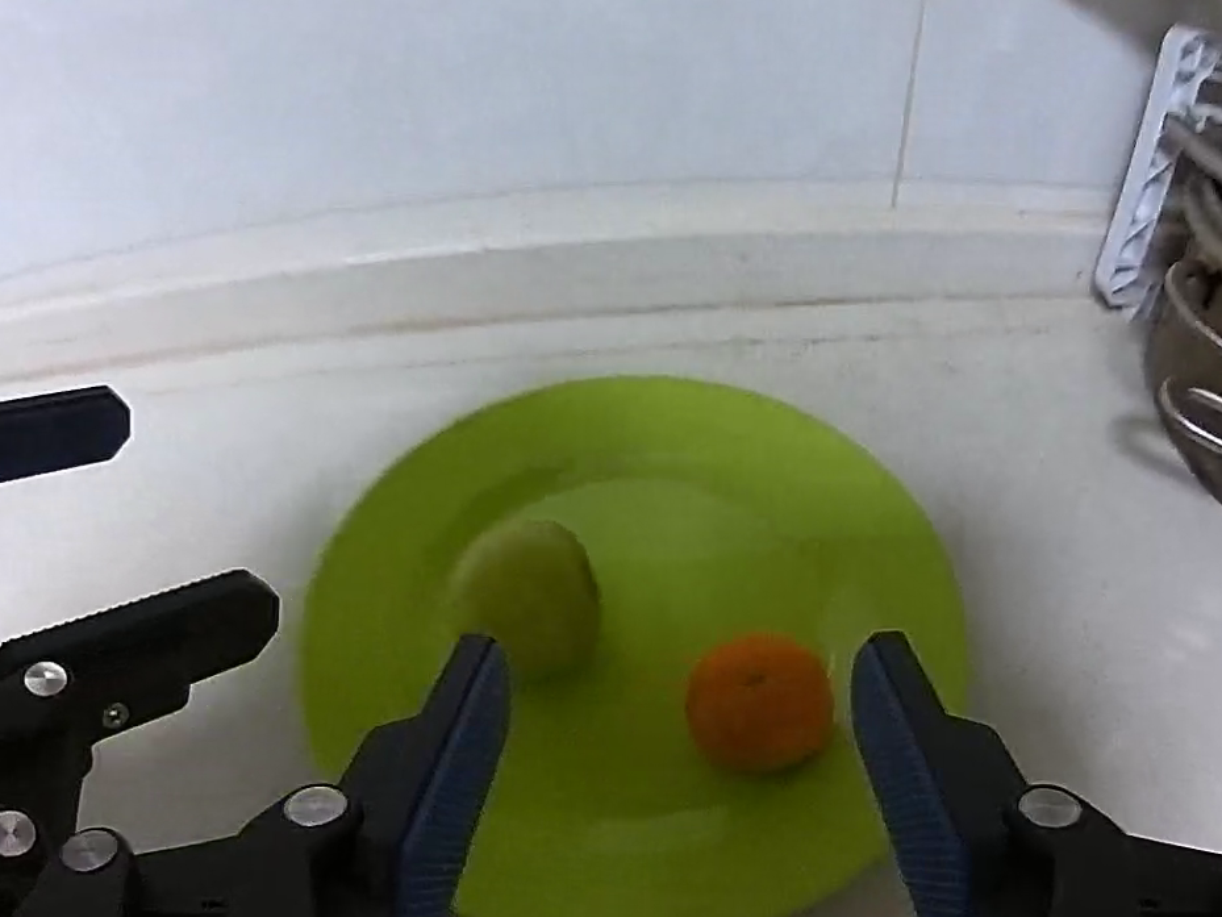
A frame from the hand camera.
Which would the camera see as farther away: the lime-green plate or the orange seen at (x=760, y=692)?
The lime-green plate.
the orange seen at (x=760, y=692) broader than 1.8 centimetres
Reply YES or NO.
YES.
